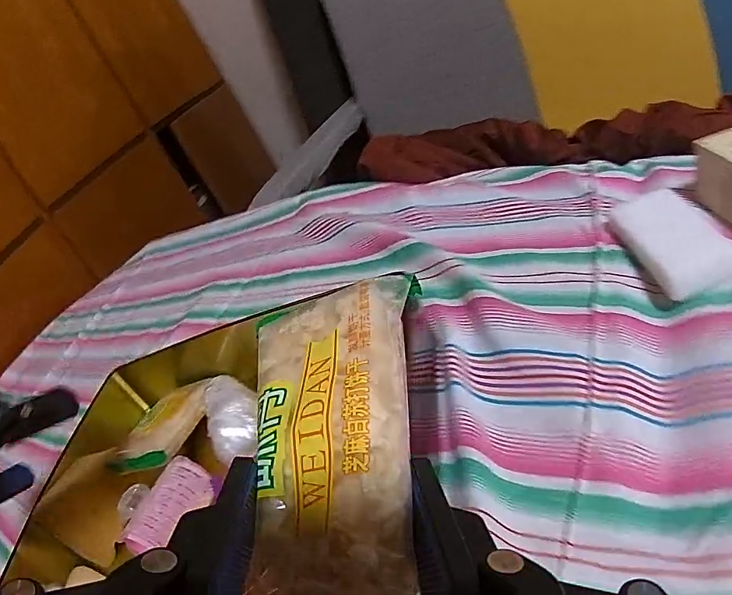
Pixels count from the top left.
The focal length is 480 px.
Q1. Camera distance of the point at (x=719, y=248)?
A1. 23.4 cm

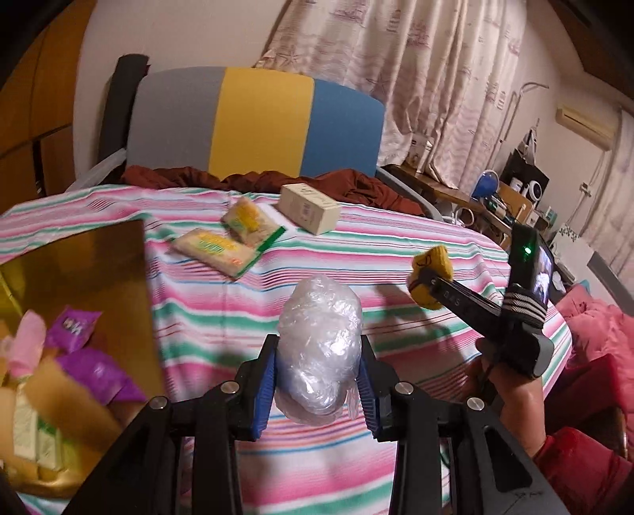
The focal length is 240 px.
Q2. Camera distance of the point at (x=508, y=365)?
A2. 13.0 cm

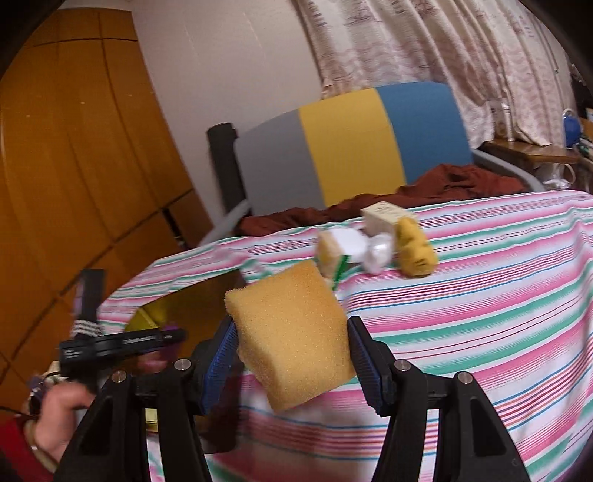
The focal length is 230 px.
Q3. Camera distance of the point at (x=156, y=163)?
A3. 112.5 cm

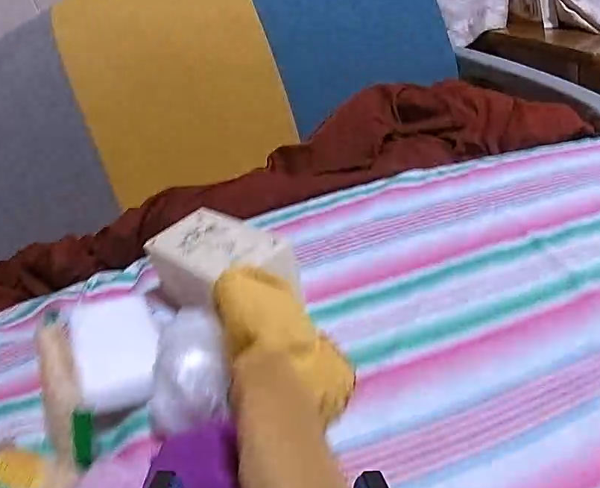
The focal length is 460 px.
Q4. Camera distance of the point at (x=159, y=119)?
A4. 83.6 cm

